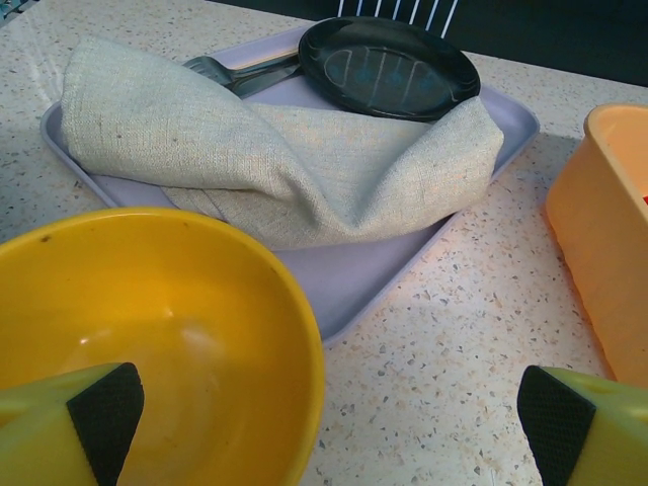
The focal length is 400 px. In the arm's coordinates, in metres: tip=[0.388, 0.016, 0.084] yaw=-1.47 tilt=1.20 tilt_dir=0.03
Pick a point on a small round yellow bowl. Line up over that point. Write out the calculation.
Small round yellow bowl: at (142, 324)
Where the gripper would land: (314, 417)
Error right in the picture ~ -0.067 m
Error up in the picture ~ 0.044 m
Picture right, in the arm's axes = (cos(yaw), sin(yaw)) = (cos(-1.47), sin(-1.47)) = (0.101, -0.995)
Picture up, in the arm's axes = (-sin(yaw), cos(yaw)) = (0.995, 0.101)
Move = error right * picture right + error up * picture up = -0.067 * (0.101, -0.995) + 0.044 * (0.995, 0.101) = (0.037, 0.071) m
Target = tip + move = (0.388, 0.016) + (0.037, 0.071) = (0.425, 0.087) m
Distance to move = sqrt(0.037**2 + 0.071**2) = 0.080 m
Lined up already (within 0.02 m)? 0.080 >= 0.02, so no
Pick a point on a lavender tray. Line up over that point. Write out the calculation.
Lavender tray: at (375, 278)
Where the gripper would land: (314, 417)
Error right in the picture ~ 0.035 m
Error up in the picture ~ 0.083 m
Picture right, in the arm's axes = (cos(yaw), sin(yaw)) = (cos(-1.47), sin(-1.47)) = (0.101, -0.995)
Picture up, in the arm's axes = (-sin(yaw), cos(yaw)) = (0.995, 0.101)
Move = error right * picture right + error up * picture up = 0.035 * (0.101, -0.995) + 0.083 * (0.995, 0.101) = (0.086, -0.026) m
Target = tip + move = (0.388, 0.016) + (0.086, -0.026) = (0.474, -0.010) m
Distance to move = sqrt(0.086**2 + (-0.026)**2) = 0.090 m
Lined up already (within 0.02 m)? 0.090 >= 0.02, so no
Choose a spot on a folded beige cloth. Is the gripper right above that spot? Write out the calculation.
Folded beige cloth: at (263, 152)
Where the gripper would land: (314, 417)
Error right in the picture ~ -0.028 m
Error up in the picture ~ 0.118 m
Picture right, in the arm's axes = (cos(yaw), sin(yaw)) = (cos(-1.47), sin(-1.47)) = (0.101, -0.995)
Picture up, in the arm's axes = (-sin(yaw), cos(yaw)) = (0.995, 0.101)
Move = error right * picture right + error up * picture up = -0.028 * (0.101, -0.995) + 0.118 * (0.995, 0.101) = (0.115, 0.040) m
Target = tip + move = (0.388, 0.016) + (0.115, 0.040) = (0.503, 0.056) m
Distance to move = sqrt(0.115**2 + 0.040**2) = 0.122 m
Lined up (within 0.02 m)? 0.122 >= 0.02, so no
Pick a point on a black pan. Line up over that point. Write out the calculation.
Black pan: at (390, 65)
Where the gripper would land: (314, 417)
Error right in the picture ~ 0.060 m
Error up in the picture ~ 0.301 m
Picture right, in the arm's axes = (cos(yaw), sin(yaw)) = (cos(-1.47), sin(-1.47)) = (0.101, -0.995)
Picture up, in the arm's axes = (-sin(yaw), cos(yaw)) = (0.995, 0.101)
Move = error right * picture right + error up * picture up = 0.060 * (0.101, -0.995) + 0.301 * (0.995, 0.101) = (0.306, -0.029) m
Target = tip + move = (0.388, 0.016) + (0.306, -0.029) = (0.694, -0.013) m
Distance to move = sqrt(0.306**2 + (-0.029)**2) = 0.307 m
Lined up already (within 0.02 m)? 0.307 >= 0.02, so no
